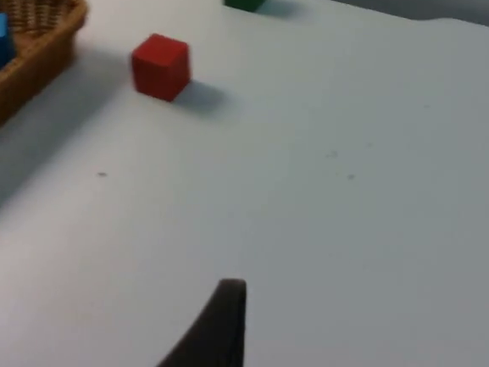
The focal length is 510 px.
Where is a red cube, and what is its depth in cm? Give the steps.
Location: (161, 66)
Edges: (132, 58), (190, 76)
Apparent size = sqrt((190 - 132)**2 + (76 - 58)**2) = 61 px
Actual size ~ 7.1 cm
Depth = focal length * actual size / apparent size = 510 * 7.1 / 61 = 59.4 cm
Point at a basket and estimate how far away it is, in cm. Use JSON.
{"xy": [46, 14], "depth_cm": 65.0}
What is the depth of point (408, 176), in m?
0.528
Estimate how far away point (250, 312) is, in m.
0.421
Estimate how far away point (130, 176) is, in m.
0.520
